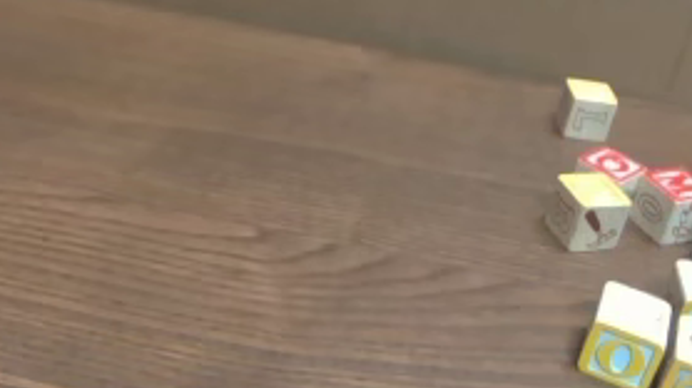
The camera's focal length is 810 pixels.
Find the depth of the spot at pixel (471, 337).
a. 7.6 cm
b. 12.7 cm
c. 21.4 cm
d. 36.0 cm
d
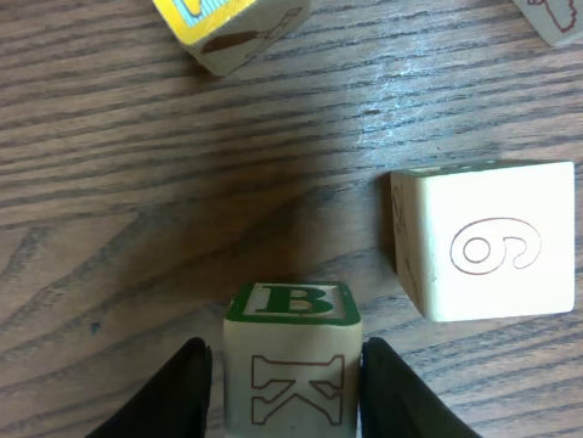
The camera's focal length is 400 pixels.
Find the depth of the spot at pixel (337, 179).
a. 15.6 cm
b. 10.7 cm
b
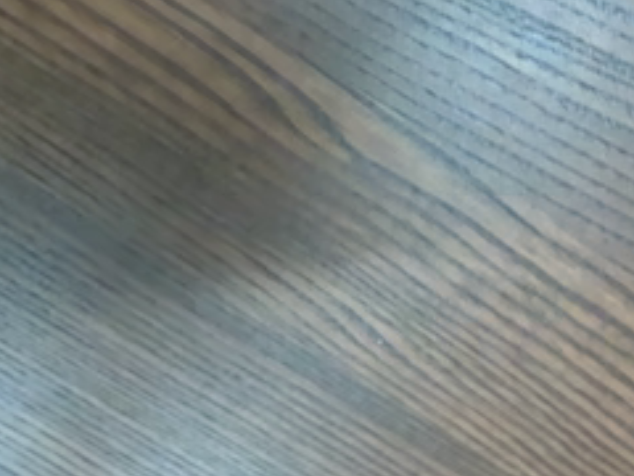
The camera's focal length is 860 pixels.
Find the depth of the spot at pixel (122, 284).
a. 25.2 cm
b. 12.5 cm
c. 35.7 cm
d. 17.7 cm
a
